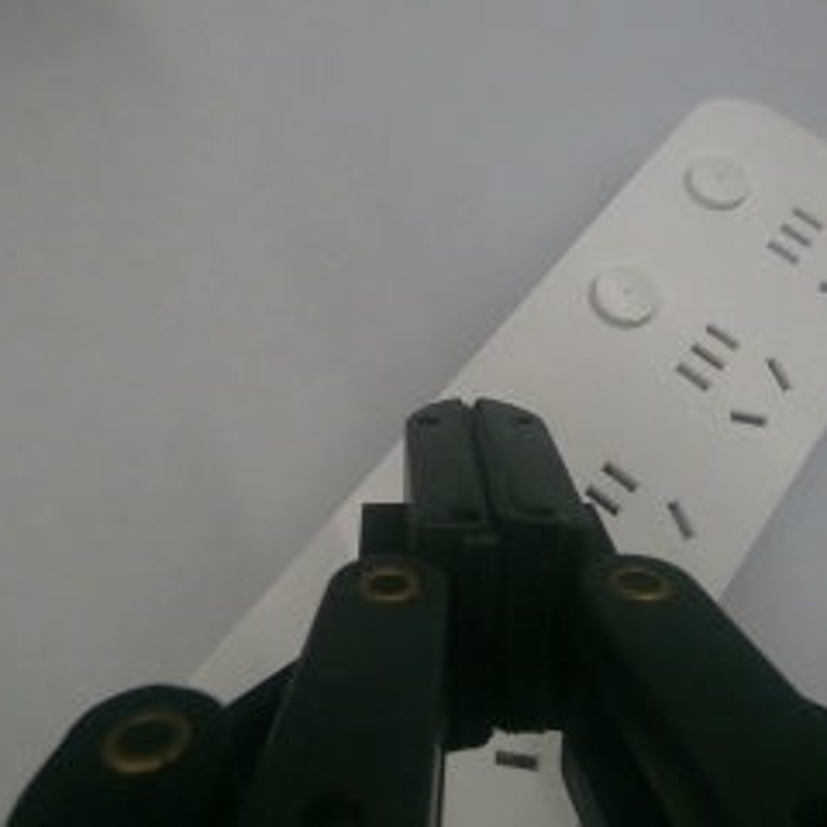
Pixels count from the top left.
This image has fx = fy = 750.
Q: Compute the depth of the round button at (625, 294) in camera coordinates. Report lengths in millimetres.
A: I'd say 168 millimetres.
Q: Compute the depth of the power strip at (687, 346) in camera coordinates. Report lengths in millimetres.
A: I'd say 166 millimetres.
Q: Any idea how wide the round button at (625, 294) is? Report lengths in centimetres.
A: Best guess: 1.5 centimetres.
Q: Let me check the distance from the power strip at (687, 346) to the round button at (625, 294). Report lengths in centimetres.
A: About 1.8 centimetres apart.
